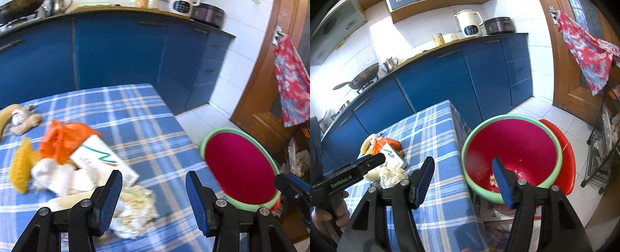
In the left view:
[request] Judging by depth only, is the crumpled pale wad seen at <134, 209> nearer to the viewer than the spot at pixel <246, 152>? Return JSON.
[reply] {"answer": true}
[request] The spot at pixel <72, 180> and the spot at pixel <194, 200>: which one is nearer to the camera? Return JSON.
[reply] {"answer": "spot at pixel <194, 200>"}
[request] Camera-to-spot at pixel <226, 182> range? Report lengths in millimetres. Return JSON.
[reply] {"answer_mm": 467}
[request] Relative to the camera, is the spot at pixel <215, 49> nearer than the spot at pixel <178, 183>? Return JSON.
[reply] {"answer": false}
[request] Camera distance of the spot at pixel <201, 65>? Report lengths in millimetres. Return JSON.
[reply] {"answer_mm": 1046}
